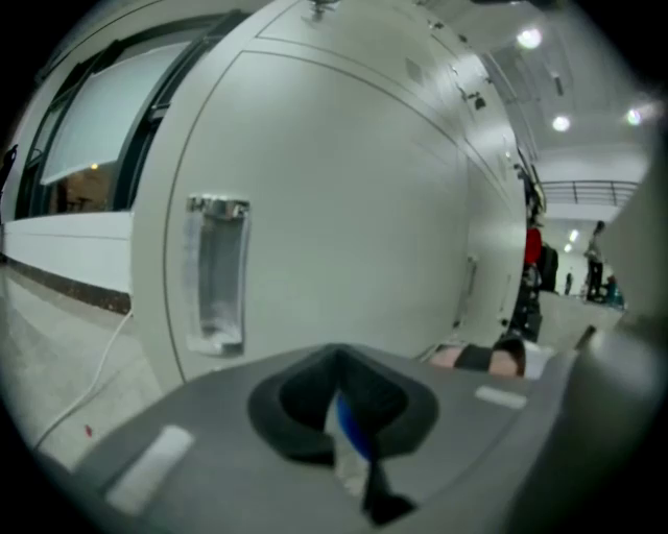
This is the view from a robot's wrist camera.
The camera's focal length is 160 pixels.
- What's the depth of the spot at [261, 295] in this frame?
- Roughly 97 millimetres from the viewpoint.
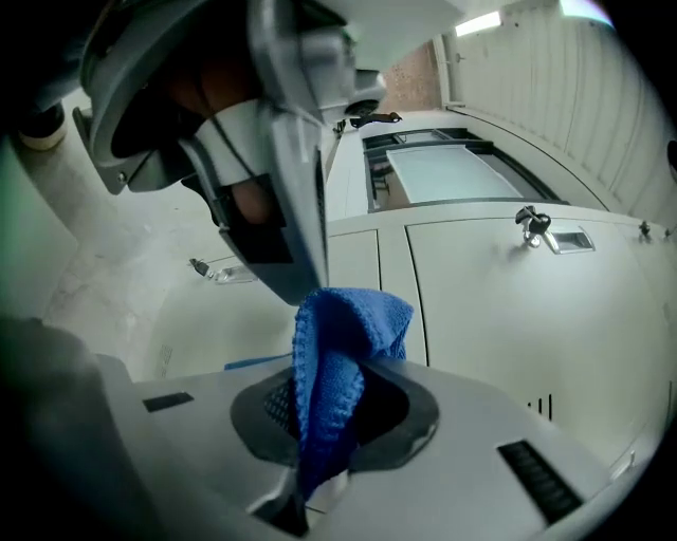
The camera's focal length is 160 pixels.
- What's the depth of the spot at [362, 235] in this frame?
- Roughly 176 millimetres from the viewpoint.
